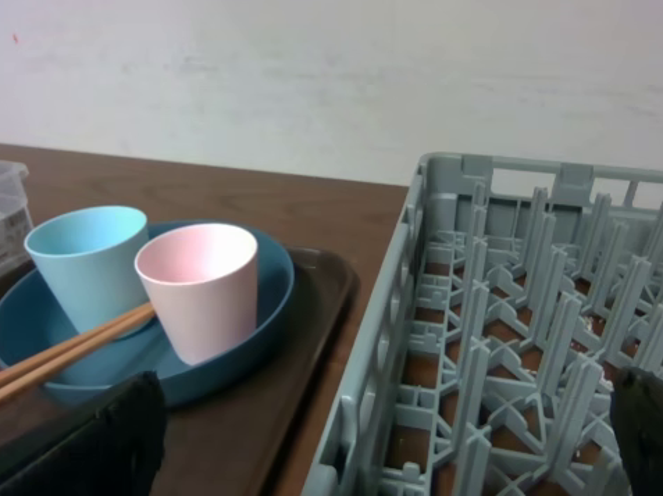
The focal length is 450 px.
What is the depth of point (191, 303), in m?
0.274
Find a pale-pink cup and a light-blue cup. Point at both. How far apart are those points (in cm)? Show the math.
Pale-pink cup: at (198, 261), depth: about 32.4 cm
Light-blue cup: at (74, 260), depth: about 28.5 cm
Gap across the image: about 6.4 cm
Depth gap = 32.4 - 28.5 = 3.9 cm
Straight-line distance = sqrt(gap across the image^2 + depth gap^2) = sqrt(6.4^2 + 3.9^2) = 7.5 cm
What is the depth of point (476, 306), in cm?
27.0
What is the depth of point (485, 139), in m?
0.574
